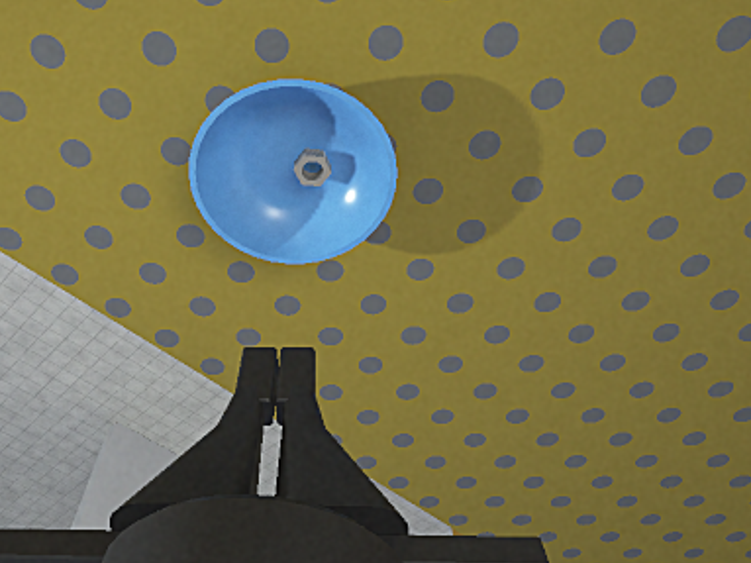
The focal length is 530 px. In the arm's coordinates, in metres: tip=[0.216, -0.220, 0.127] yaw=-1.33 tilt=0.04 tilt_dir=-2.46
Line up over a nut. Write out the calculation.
Nut: at (306, 175)
Spot straight below the gripper: (293, 176)
Error right in the picture: about 0.007 m
Error up in the picture: about 0.002 m
Picture right, in the arm's axes = (cos(yaw), sin(yaw)) = (cos(-1.33), sin(-1.33)) = (0.238, -0.971)
Picture up, in the arm's axes = (-sin(yaw), cos(yaw)) = (0.971, 0.238)
Move = error right * picture right + error up * picture up = 0.007 * (0.238, -0.971) + 0.002 * (0.971, 0.238) = (0.004, -0.006) m
New position = tip + move = (0.216, -0.220) + (0.004, -0.006) = (0.220, -0.226) m
Length of the move = sqrt(0.004^2 + (-0.006)^2) = 0.007 m
Already lined up (within 0.02 m)? 0.007 < 0.02, so yes
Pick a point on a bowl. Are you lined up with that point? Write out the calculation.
Bowl: at (267, 183)
Spot straight below the gripper: (293, 176)
Error right in the picture: about -0.013 m
Error up in the picture: about -0.004 m
Picture right, in the arm's axes = (cos(yaw), sin(yaw)) = (cos(-1.33), sin(-1.33)) = (0.238, -0.971)
Picture up, in the arm's axes = (-sin(yaw), cos(yaw)) = (0.971, 0.238)
Move = error right * picture right + error up * picture up = -0.013 * (0.238, -0.971) + (-0.004) * (0.971, 0.238) = (-0.007, 0.012) m
New position = tip + move = (0.216, -0.220) + (-0.007, 0.012) = (0.209, -0.208) m
Length of the move = sqrt((-0.007)^2 + 0.012^2) = 0.014 m
Lined up (within 0.02 m)? 0.014 < 0.02, so yes
